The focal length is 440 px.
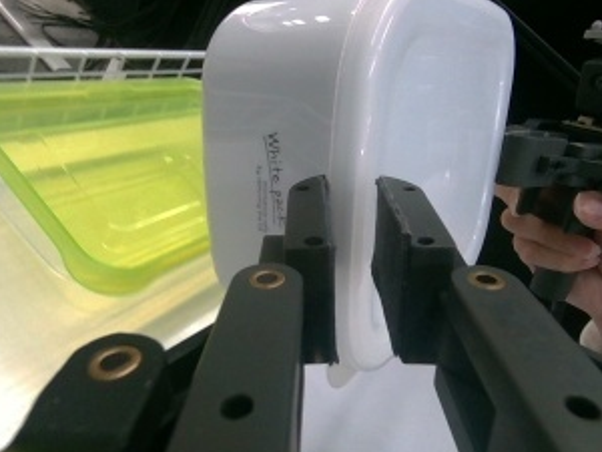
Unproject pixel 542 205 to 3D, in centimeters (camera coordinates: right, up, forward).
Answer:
(14.5, 1.2, 25.4)

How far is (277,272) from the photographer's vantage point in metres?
0.07

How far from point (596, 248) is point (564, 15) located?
1.01 meters

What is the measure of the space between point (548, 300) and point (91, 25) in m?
1.91

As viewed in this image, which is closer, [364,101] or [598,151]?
[364,101]

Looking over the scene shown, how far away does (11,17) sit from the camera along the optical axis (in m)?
1.53

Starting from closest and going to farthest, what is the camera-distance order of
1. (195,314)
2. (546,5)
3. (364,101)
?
(364,101)
(195,314)
(546,5)

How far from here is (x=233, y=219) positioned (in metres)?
0.15

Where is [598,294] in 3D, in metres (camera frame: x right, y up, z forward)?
(0.198, -0.045, 0.278)

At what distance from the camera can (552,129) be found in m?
0.26

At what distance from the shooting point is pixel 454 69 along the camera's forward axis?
0.533 ft

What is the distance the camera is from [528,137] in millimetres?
187

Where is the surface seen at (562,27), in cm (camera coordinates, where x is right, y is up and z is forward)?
(62.4, 47.4, 99.8)

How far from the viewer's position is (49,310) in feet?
0.63

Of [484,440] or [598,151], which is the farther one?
[598,151]

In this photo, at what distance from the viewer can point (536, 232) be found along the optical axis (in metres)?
0.26

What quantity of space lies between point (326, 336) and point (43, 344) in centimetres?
15.1

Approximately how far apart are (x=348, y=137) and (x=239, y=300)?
50 mm

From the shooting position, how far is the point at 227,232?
15.2 cm

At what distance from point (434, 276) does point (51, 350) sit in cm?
16.9

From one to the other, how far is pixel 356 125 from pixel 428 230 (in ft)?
0.11

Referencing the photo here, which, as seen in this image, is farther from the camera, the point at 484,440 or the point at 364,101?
the point at 364,101

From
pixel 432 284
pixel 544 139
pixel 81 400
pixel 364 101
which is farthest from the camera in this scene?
pixel 544 139
